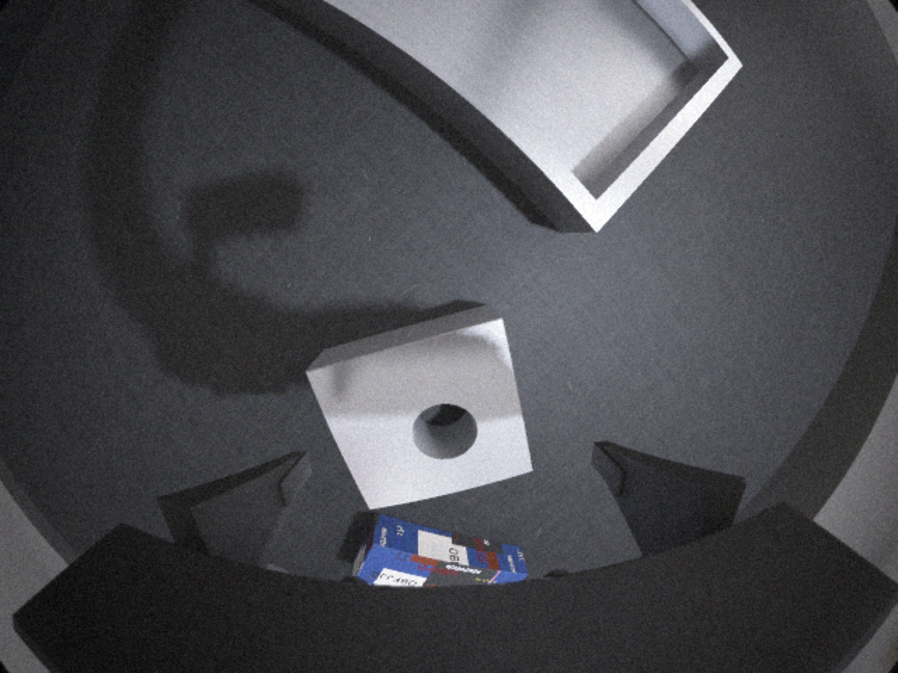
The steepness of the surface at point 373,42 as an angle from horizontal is 90°.
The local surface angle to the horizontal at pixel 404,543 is 90°.
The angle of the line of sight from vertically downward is 16°.
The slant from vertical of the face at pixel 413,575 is 90°.
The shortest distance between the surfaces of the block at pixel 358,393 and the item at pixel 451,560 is 1.3 in.
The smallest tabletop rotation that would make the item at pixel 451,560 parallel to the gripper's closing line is 26°.
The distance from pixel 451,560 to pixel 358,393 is 5.0 in.
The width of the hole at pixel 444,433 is 1.2 in.
